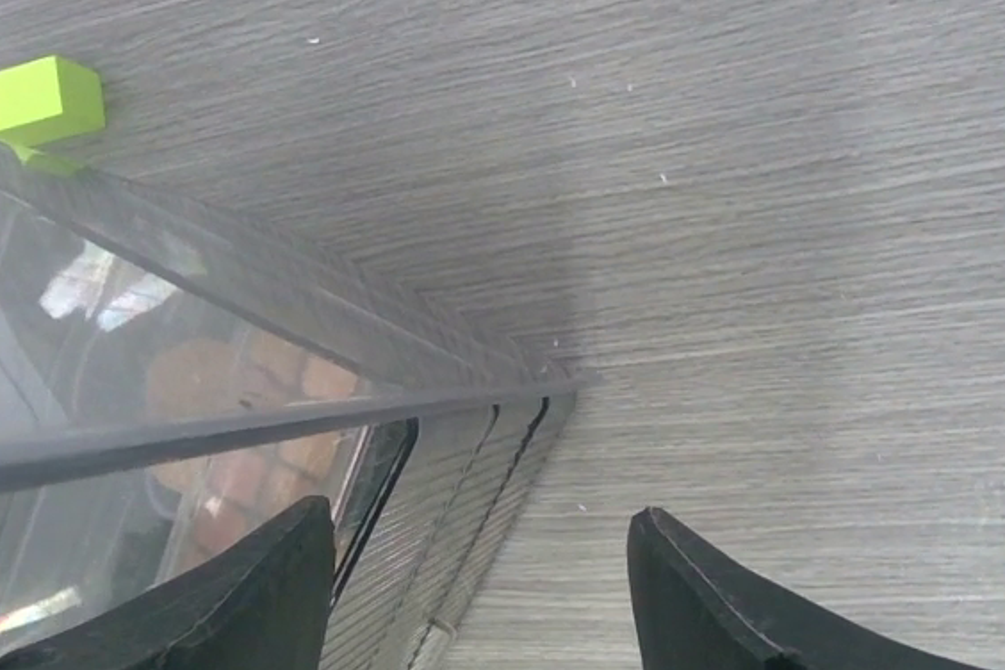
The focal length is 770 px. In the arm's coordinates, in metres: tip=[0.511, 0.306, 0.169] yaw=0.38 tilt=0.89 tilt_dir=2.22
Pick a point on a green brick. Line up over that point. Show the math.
Green brick: pixel (34, 100)
Going straight down, the gripper lands at: (606, 469)
Gap right in the picture ~ -0.235 m
Gap up in the picture ~ 0.153 m
Picture right, in the arm's axes = (cos(yaw), sin(yaw)) = (cos(0.38), sin(0.38)) = (0.929, 0.371)
Picture up, in the arm's axes = (-sin(yaw), cos(yaw)) = (-0.371, 0.929)
Move = gap right * picture right + gap up * picture up = -0.235 * (0.929, 0.371) + 0.153 * (-0.371, 0.929) = (-0.275, 0.055) m
Target = tip + move = (0.511, 0.306) + (-0.275, 0.055) = (0.236, 0.361) m
Distance to move = sqrt((-0.275)**2 + 0.055**2) = 0.280 m
Lined up to begin with (within 0.02 m)? 0.280 >= 0.02, so no
